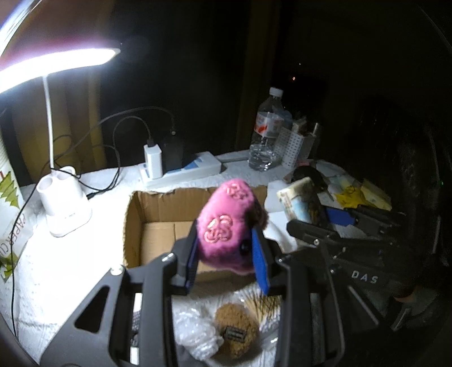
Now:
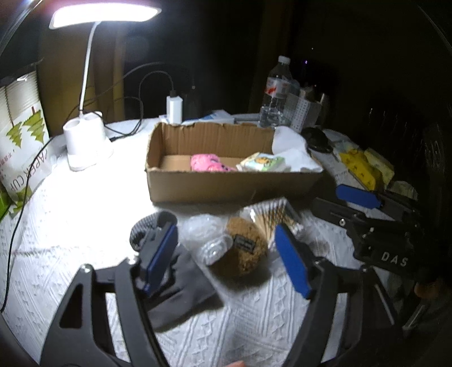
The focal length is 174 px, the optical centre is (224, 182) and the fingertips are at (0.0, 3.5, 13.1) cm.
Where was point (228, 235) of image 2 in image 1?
[218, 336]
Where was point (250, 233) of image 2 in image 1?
[240, 323]
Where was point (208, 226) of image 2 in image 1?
[198, 333]
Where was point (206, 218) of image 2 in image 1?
[194, 323]
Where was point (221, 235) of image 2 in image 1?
[212, 338]
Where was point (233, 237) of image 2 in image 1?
[224, 331]
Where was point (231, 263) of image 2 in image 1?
[223, 352]
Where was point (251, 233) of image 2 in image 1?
[242, 322]
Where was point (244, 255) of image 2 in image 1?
[235, 346]
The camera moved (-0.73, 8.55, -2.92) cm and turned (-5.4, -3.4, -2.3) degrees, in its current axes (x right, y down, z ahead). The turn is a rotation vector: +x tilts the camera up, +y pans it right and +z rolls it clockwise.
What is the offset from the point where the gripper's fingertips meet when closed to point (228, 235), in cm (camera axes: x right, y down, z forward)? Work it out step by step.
In image 1: (218, 336)
Lens distortion: too large to triangulate
Depth ≈ 15.9 cm
Right of the camera ≈ 0.3 cm
Down from the camera ≈ 5.0 cm
Offset = (right, down, depth) − fingertips = (0.3, 5.0, 15.9) − (0.0, 3.5, 13.1) = (0.3, 1.5, 2.8) cm
If I closed now, would that point be between the fingertips? no
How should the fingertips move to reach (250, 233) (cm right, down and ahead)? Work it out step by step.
In image 1: (240, 323)
Lens distortion: too large to triangulate
Depth ≈ 18.7 cm
Right of the camera ≈ 2.9 cm
Down from the camera ≈ 5.8 cm
Offset = (right, down, depth) − fingertips = (2.9, 5.8, 18.7) − (0.0, 3.5, 13.1) = (2.9, 2.3, 5.6) cm
If I closed now, would that point be between the fingertips? no
